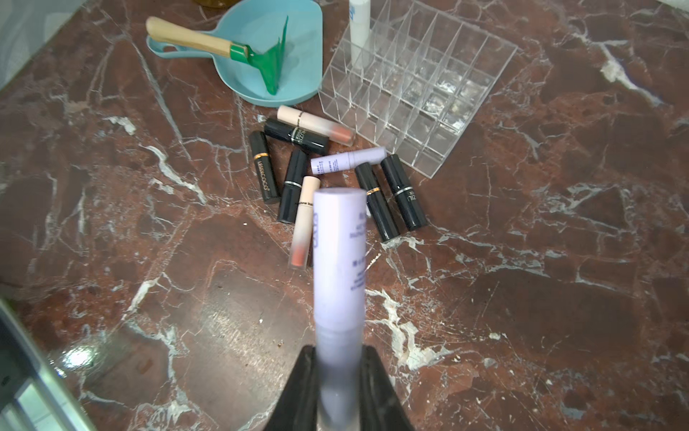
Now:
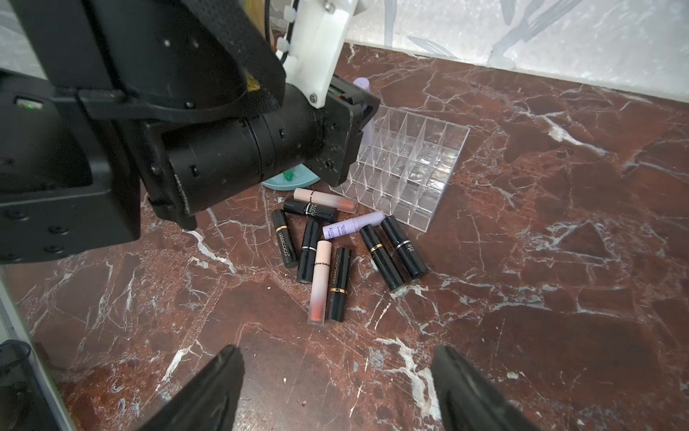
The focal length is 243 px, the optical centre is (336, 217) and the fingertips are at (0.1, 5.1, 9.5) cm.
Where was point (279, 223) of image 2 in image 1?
[258, 149]
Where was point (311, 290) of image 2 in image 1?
[293, 232]
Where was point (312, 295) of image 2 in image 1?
[294, 237]
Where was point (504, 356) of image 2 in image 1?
[490, 317]
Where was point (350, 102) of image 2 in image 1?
out of view
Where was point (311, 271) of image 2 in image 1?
[294, 210]
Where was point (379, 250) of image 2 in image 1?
[375, 194]
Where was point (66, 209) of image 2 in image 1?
out of view
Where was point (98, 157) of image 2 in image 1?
out of view
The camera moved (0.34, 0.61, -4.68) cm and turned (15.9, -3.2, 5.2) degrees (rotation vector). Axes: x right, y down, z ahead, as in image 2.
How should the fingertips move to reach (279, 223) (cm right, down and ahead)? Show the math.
In image 1: (258, 149)
Lens distortion: small
Corrected for the turn = (258, 149) rotated by (-15.9, 3.2, -5.2) degrees = (273, 225)
Disparity in x = 273 - 279 = -6 px, too small to triangulate
Depth ~ 33.1 cm
Right of the camera = (x - centre x) * depth / focal length = (279 - 336) * 33.1 / 243 = -7.8 cm
Down from the camera = (y - centre y) * depth / focal length = (223 - 217) * 33.1 / 243 = 0.8 cm
From the fingertips = (right, down, depth) - fingertips = (-7.8, 0.8, 33.1) - (0.1, 5.1, 9.5) = (-7.9, -4.3, 23.6) cm
Between the fingers? no
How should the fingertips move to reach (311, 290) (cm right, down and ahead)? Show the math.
In image 1: (293, 232)
Lens distortion: small, but non-square pixels can throw off triangulation
Depth ~ 28.6 cm
Right of the camera ~ -2.9 cm
Down from the camera ~ 8.1 cm
From the fingertips = (right, down, depth) - fingertips = (-2.9, 8.1, 28.6) - (0.1, 5.1, 9.5) = (-3.0, 3.0, 19.1) cm
Between the fingers? no
